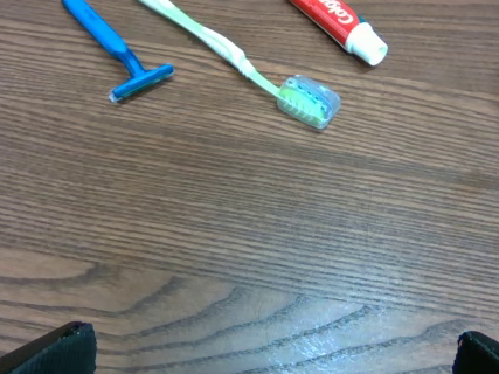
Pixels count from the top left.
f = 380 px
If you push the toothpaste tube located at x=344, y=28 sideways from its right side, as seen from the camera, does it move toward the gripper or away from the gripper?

Toward the gripper

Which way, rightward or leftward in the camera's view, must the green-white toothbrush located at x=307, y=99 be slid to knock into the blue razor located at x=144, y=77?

Leftward

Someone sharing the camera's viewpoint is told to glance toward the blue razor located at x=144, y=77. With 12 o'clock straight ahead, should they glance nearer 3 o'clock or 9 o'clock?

9 o'clock

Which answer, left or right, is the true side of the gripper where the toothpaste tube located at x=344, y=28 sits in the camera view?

Right

